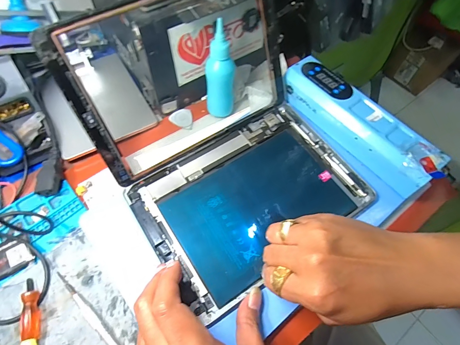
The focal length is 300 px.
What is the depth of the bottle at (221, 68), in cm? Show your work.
Edge pixels: (221, 17), (218, 117)
Real size across the view ≈ 11.9 cm
Size in pixels = √((221 − 218)² + (117 − 17)²) = 100 px
Distance from the camera = focal length × real size ÷ size in pixels = 300 × 11.9 ÷ 100 = 35.7 cm
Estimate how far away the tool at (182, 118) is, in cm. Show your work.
Edge pixels: (168, 118), (193, 118)
Real size across the view ≈ 3.3 cm
Size in pixels = 193 − 168 = 25 px
Distance from the camera = focal length × real size ÷ size in pixels = 300 × 3.3 ÷ 25 = 39.6 cm
